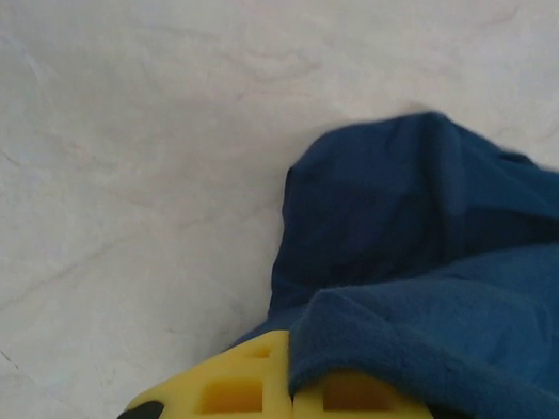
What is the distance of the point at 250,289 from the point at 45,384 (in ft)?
0.519

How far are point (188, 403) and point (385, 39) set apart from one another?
41.6 centimetres

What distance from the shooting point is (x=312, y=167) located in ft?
1.162

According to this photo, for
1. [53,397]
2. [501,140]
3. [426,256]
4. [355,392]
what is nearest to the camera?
[355,392]

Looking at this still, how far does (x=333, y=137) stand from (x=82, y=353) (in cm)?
26.2

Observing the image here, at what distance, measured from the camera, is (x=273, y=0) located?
404mm

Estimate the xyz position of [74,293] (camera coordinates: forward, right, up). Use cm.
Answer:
(31.8, -15.4, -6.3)

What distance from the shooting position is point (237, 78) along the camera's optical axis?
37.8 centimetres

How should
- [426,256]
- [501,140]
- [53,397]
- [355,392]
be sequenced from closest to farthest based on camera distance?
1. [355,392]
2. [53,397]
3. [426,256]
4. [501,140]

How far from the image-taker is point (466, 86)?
0.408m

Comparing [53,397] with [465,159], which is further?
[465,159]

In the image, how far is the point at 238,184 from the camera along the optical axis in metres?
0.354

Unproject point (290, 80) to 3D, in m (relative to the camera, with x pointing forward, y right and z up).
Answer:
(0.384, 0.010, 0.120)

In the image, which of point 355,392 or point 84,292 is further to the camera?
point 84,292

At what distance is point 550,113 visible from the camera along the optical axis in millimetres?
413

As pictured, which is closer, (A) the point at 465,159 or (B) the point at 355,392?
(B) the point at 355,392

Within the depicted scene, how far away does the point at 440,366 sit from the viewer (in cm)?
6.7

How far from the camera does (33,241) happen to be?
1.059 feet

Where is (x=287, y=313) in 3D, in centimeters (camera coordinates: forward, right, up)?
(31.9, 0.6, -7.9)

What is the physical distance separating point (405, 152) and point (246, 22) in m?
0.194

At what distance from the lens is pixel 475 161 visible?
36.4cm

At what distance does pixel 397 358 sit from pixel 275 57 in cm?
36.2
